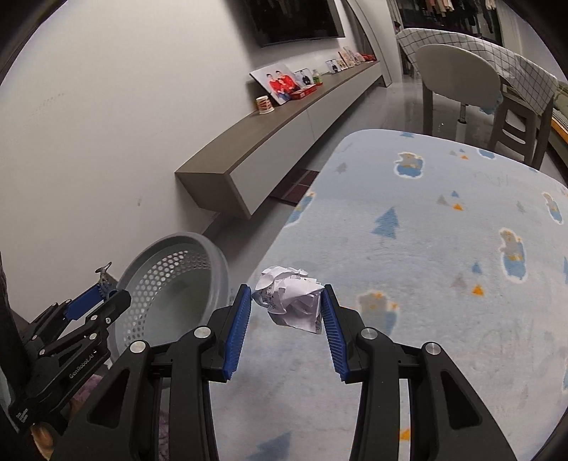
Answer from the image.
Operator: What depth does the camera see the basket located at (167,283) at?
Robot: 41.1 centimeters or so.
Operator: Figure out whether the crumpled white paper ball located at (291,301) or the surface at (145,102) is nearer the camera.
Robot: The closer one is the crumpled white paper ball located at (291,301).
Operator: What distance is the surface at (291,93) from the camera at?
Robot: I'd say 97.7 centimeters.
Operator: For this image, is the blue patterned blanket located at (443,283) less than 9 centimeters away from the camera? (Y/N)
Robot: N
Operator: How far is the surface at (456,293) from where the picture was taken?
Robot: About 18.2 centimeters.
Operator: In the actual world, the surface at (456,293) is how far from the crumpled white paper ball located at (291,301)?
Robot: They're about 19.8 centimeters apart.
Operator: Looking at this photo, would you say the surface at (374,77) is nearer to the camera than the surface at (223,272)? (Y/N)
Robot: N
